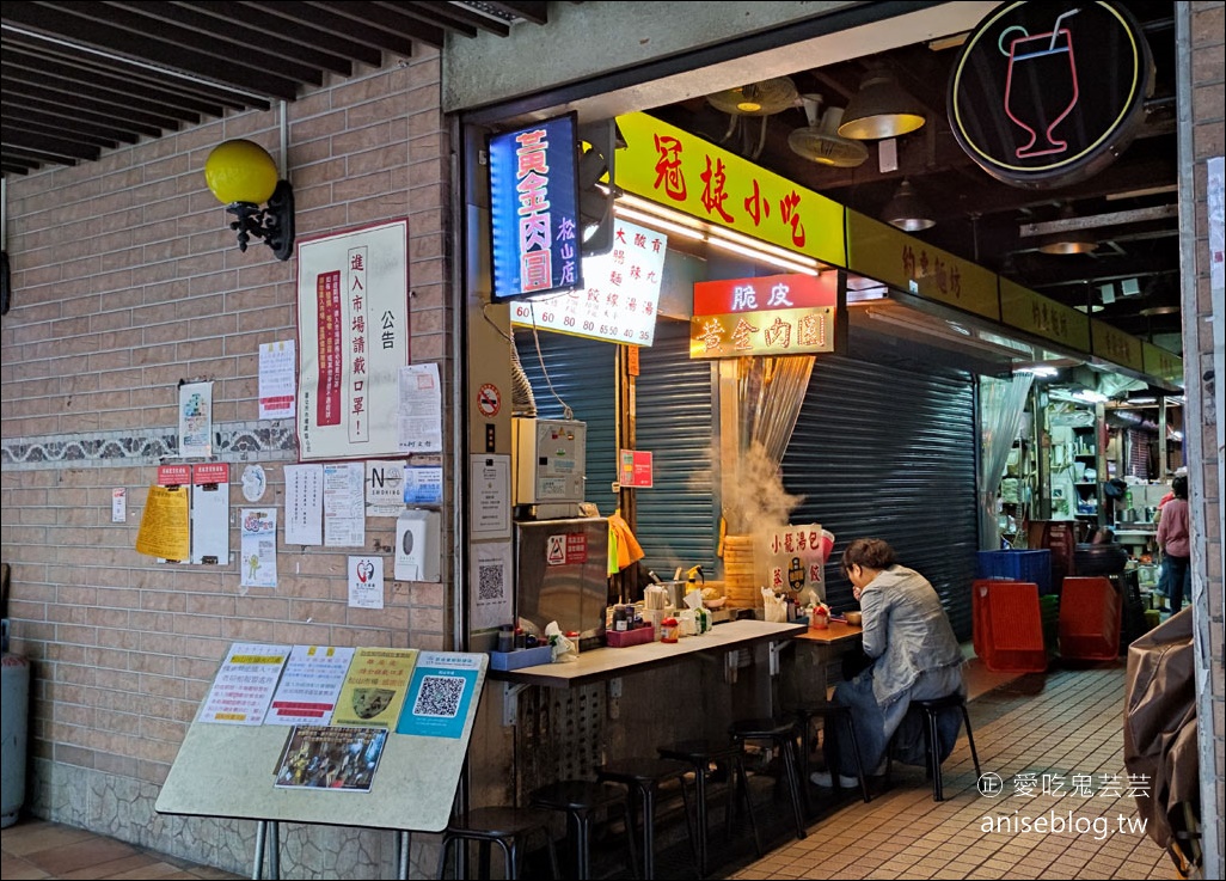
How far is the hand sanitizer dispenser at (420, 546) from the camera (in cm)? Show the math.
Opposite edges: (417, 509), (417, 582)
Real size ≈ 30.6 cm
Size in pixels = 582 − 509 = 73 px
Focal length ≈ 1060 px
Depth = focal length × real size ÷ size in pixels = 1060 × 30.6 ÷ 73 = 444.3 cm
